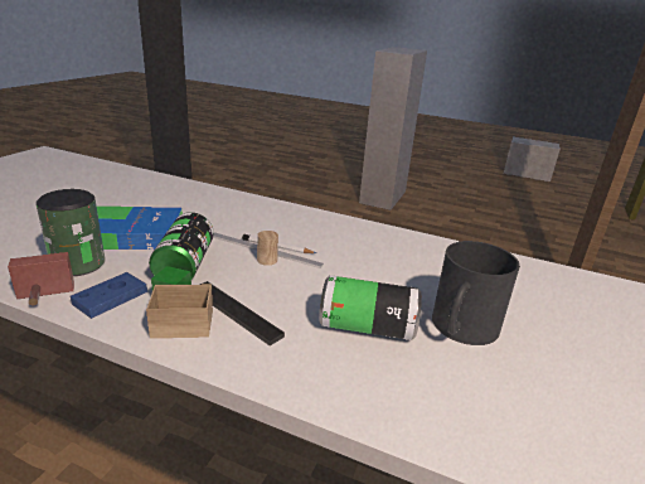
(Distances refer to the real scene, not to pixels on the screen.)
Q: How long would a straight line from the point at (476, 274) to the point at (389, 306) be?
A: ~11.0cm.
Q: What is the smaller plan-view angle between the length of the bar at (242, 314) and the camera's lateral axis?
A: ~42 degrees.
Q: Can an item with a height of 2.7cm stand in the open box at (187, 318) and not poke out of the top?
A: Yes.
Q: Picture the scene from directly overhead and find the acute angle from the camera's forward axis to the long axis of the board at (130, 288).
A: ~35 degrees.
